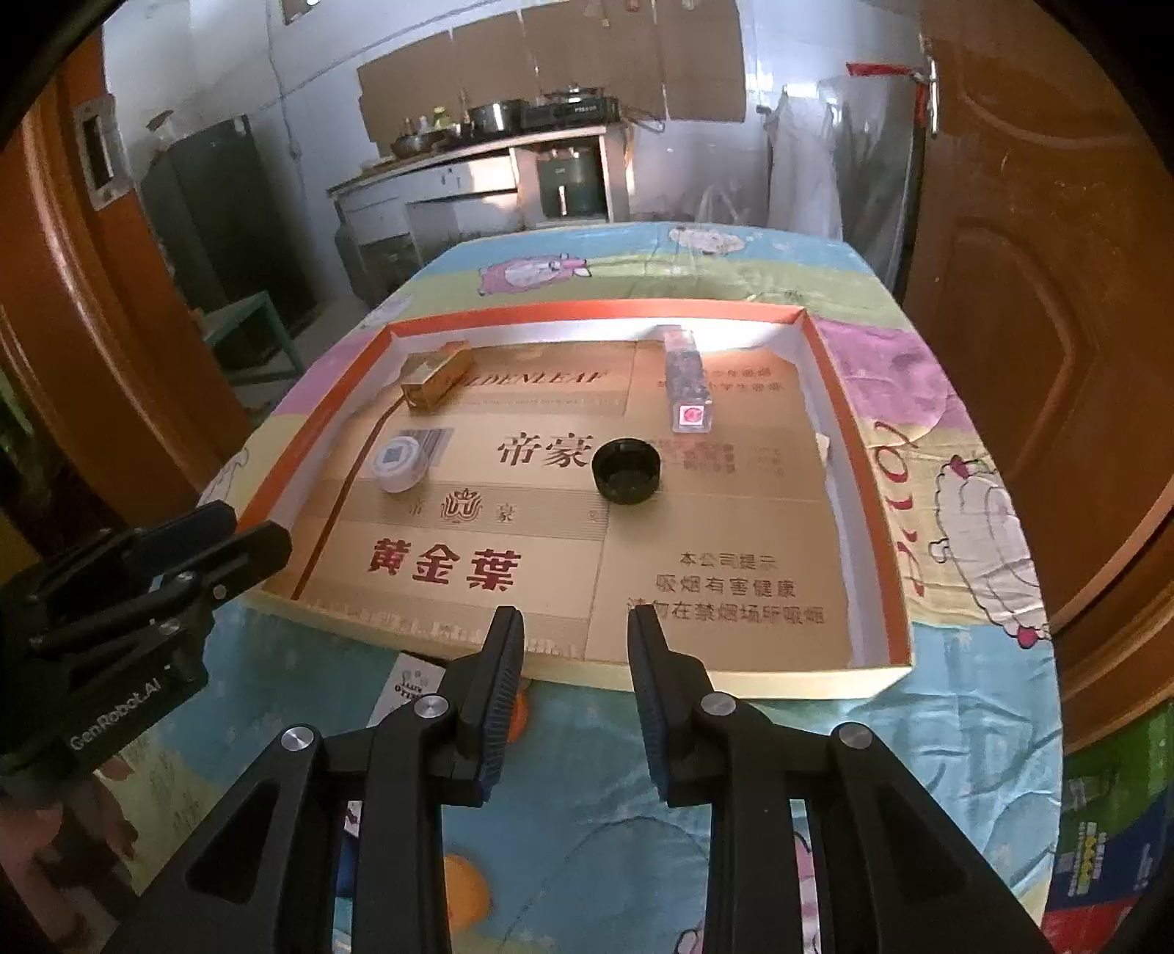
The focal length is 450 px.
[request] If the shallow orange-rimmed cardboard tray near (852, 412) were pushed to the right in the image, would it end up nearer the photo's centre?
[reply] no
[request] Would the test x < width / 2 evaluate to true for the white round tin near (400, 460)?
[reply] yes
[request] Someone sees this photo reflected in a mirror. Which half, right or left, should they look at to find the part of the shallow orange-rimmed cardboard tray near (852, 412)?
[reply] left
